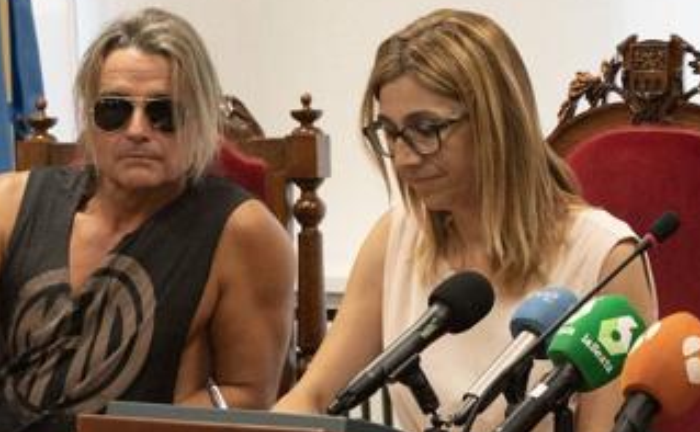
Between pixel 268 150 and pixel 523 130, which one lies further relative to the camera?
pixel 268 150

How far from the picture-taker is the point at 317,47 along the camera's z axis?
202 inches

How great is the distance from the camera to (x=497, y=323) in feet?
9.80

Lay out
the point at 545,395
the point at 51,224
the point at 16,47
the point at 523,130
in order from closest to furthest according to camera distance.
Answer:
the point at 545,395, the point at 523,130, the point at 51,224, the point at 16,47

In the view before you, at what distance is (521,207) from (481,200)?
0.06m

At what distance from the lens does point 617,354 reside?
85.7 inches

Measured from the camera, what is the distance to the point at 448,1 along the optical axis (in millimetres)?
4953

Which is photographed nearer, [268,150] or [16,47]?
[268,150]

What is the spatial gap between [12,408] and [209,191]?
51 cm

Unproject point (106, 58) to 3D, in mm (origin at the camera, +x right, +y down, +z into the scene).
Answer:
(-419, -272, 3495)

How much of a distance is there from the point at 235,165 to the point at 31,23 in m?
1.28

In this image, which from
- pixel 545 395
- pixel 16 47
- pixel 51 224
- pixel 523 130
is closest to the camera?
pixel 545 395

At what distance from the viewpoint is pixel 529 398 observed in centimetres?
219

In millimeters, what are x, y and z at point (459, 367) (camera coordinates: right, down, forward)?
(165, 227, 3008)

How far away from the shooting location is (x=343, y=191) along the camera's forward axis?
5.10 m

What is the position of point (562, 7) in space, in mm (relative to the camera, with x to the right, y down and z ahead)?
(510, -500, 4804)

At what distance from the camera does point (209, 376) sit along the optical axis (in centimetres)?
358

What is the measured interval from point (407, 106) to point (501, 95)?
14 cm

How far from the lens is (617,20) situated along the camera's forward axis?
4752 millimetres

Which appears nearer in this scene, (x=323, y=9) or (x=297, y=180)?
(x=297, y=180)

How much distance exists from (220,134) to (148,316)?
14.7 inches

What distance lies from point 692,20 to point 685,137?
133cm

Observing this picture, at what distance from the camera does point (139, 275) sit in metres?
3.52
